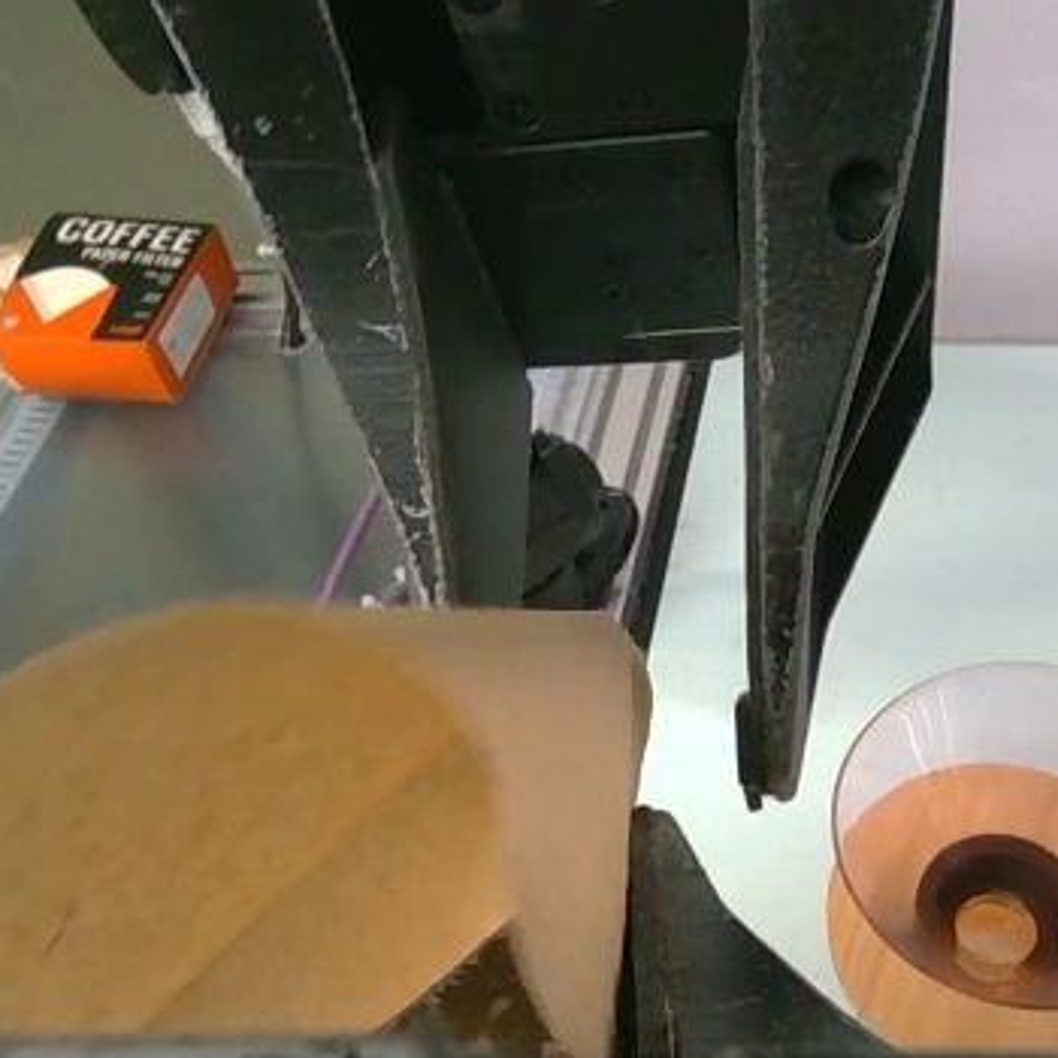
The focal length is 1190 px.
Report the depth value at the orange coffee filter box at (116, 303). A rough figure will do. 84 centimetres
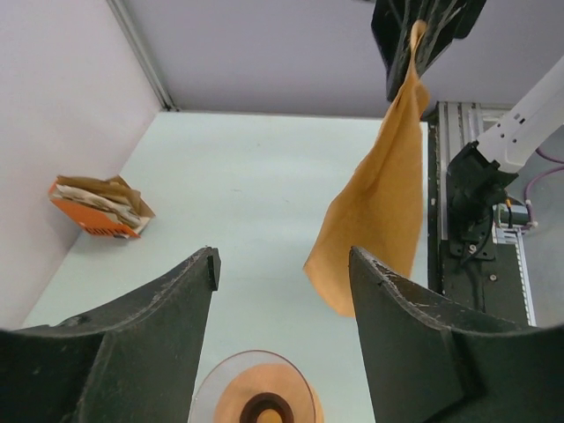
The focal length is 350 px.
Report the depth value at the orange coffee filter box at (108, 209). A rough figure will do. 62 centimetres
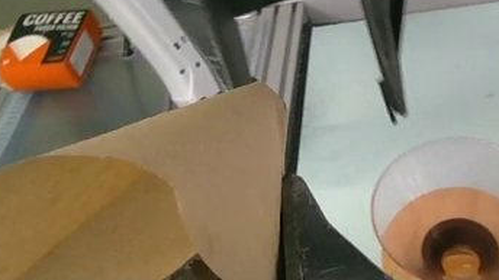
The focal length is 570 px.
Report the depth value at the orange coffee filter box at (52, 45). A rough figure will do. 93 centimetres
